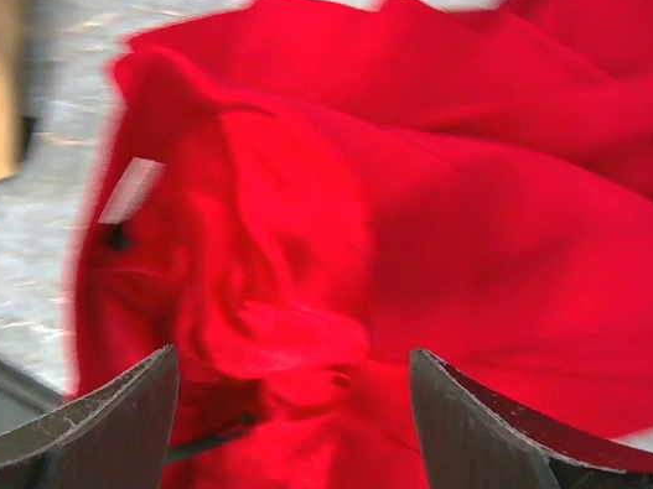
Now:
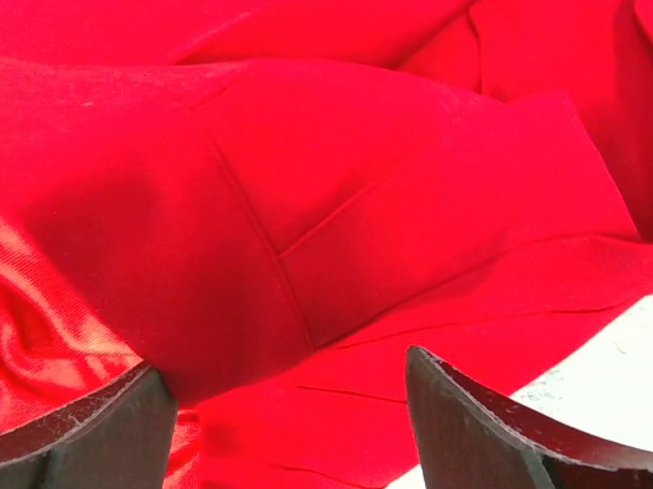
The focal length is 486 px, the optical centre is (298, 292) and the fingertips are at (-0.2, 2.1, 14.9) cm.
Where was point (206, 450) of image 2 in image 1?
[347, 408]
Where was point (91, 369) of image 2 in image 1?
[289, 320]
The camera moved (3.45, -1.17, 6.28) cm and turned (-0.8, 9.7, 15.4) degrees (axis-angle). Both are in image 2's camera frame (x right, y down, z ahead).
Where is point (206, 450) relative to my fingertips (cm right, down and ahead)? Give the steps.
Match in image 1: (347, 408)
Lens distortion: small
With the camera's turn undone = (347, 408) rotated by (0.8, -9.7, -15.4) degrees = (293, 394)
Disparity in x = 293 - 206 = 87 px
Pixels from centre = 293 - 298 = -5 px
Depth = (focal length · move right - pixels from centre · move ahead) / disparity = (486 · 3.45 - (-5) · 6.28) / 87 = (1676.7 - (-31.4)) / 87 = 1708.1 / 87 = 19.6 cm
Right of the camera = (x - centre x) · depth / focal length = (206 - 298) · 19.6 / 486 = -3.7 cm
Down from the camera = (y - centre y) · depth / focal length = (450 - 292) · 19.6 / 486 = 6.4 cm
Offset = (right, down, depth) - fingertips = (-3.7, 6.4, 19.6) - (-0.2, 2.1, 14.9) = (-3.5, 4.3, 4.7) cm
Between the fingers? no
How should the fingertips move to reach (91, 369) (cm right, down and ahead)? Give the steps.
Match in image 1: (289, 320)
Lens distortion: small
With the camera's turn undone = (289, 320) rotated by (0.8, -9.7, -15.4) degrees = (214, 326)
Disparity in x = 214 - 91 = 123 px
Pixels from centre = 214 - 298 = -84 px
Depth = (focal length · move right - pixels from centre · move ahead) / disparity = (486 · 3.45 - (-84) · 6.28) / 123 = (1676.7 - (-527.52)) / 123 = 2204.22 / 123 = 17.9 cm
Right of the camera = (x - centre x) · depth / focal length = (91 - 298) · 17.9 / 486 = -7.6 cm
Down from the camera = (y - centre y) · depth / focal length = (369 - 292) · 17.9 / 486 = 2.8 cm
Offset = (right, down, depth) - fingertips = (-7.6, 2.8, 17.9) - (-0.2, 2.1, 14.9) = (-7.4, 0.7, 3.0) cm
Between the fingers? no
